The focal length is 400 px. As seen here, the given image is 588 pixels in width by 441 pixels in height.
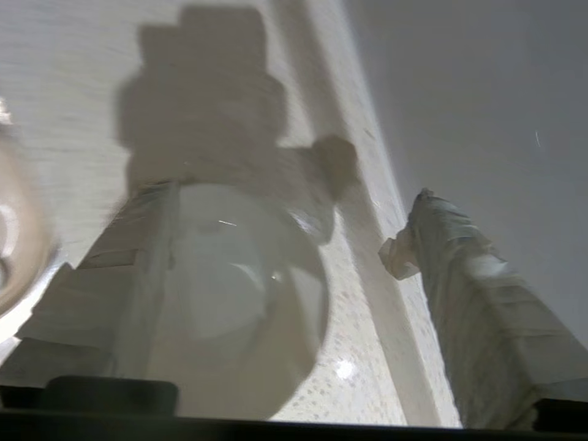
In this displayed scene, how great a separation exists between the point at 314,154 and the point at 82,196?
0.468 feet

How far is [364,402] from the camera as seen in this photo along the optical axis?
28.7 cm

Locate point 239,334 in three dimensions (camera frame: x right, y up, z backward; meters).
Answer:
(-0.037, -0.077, -0.262)

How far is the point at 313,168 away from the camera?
26.5 centimetres

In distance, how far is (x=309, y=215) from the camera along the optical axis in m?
0.279

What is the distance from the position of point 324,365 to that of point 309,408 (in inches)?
1.24

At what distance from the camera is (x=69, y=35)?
0.202 m

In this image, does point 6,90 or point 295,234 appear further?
point 295,234

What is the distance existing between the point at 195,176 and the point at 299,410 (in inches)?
6.83

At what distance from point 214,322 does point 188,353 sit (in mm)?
26

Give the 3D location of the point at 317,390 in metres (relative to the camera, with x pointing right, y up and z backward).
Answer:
(0.016, -0.118, -0.276)

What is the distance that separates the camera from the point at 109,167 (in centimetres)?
21.7

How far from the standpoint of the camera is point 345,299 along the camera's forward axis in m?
0.282

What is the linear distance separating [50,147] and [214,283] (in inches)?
4.99

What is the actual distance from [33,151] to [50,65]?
47mm

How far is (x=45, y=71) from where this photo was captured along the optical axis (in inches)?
7.86

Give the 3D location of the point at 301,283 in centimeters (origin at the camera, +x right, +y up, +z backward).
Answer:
(0.4, -4.3, -27.4)

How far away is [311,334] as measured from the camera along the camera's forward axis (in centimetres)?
27.5

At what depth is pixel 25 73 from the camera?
0.196 m

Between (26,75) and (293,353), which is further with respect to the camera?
(293,353)
